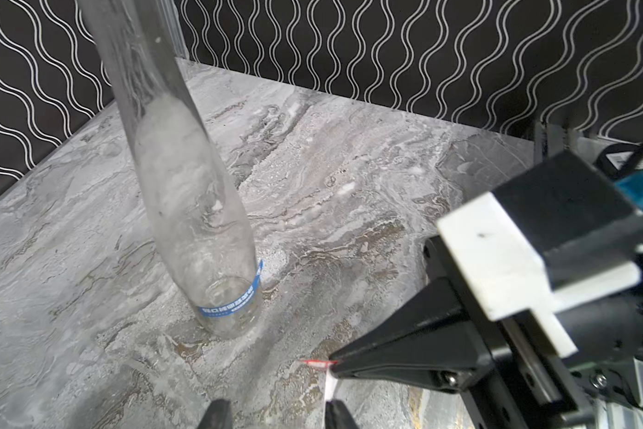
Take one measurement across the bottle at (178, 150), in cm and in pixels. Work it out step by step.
Actual size: about 4.3 cm
Edges: (135, 167), (209, 139)
Size in pixels = sqrt((209 - 135)^2 + (167 - 139)^2) = 79 px
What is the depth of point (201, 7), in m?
0.632
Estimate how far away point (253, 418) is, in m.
0.297
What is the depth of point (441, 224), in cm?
11.4
